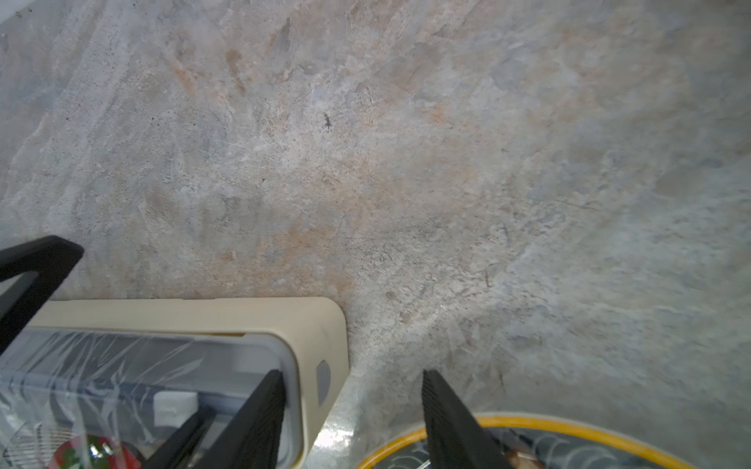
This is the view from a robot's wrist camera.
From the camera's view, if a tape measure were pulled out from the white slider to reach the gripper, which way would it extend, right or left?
right
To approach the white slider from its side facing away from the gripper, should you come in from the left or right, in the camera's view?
left
